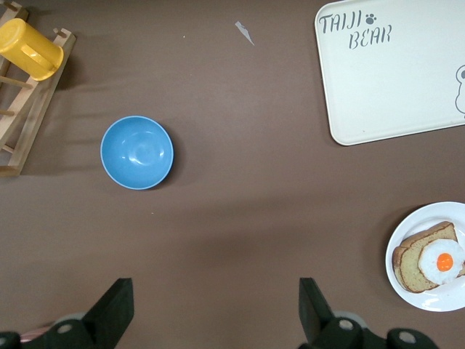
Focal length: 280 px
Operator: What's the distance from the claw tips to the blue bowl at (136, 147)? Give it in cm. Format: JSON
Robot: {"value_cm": 44.3}
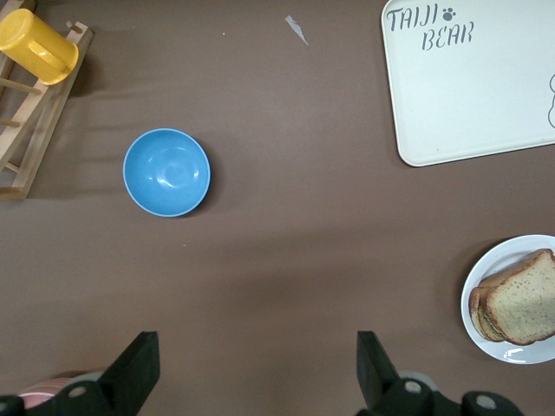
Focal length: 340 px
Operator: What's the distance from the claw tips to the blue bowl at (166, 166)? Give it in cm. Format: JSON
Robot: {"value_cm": 44.4}
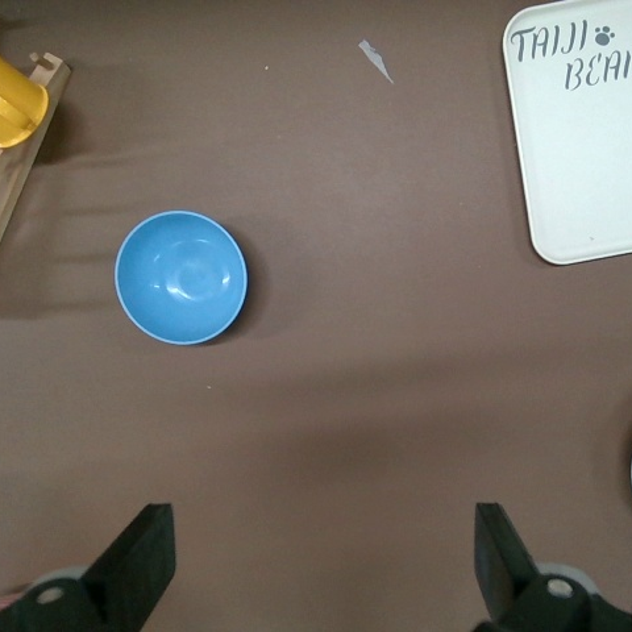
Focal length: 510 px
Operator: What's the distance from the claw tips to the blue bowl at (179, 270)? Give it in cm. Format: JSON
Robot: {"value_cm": 44.4}
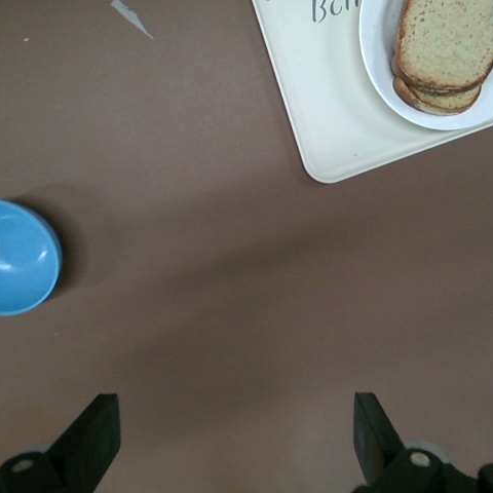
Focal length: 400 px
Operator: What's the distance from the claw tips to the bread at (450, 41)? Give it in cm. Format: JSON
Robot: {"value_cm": 42.7}
